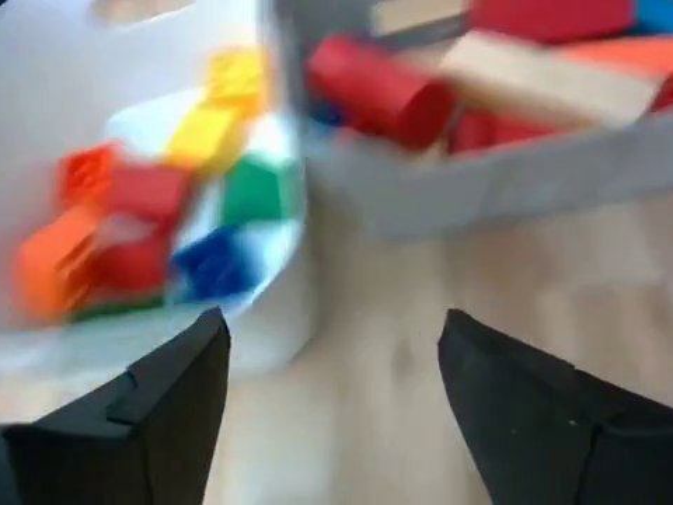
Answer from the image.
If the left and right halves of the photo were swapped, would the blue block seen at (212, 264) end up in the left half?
no

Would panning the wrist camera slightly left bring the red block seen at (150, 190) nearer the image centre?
yes

